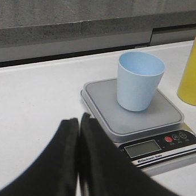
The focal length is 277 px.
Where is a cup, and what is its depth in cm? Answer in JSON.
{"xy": [139, 81], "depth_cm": 42.7}
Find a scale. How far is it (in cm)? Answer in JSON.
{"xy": [146, 125], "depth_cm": 44.9}
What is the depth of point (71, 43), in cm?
66.9
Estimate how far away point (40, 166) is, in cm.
7.9
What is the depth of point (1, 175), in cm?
39.5
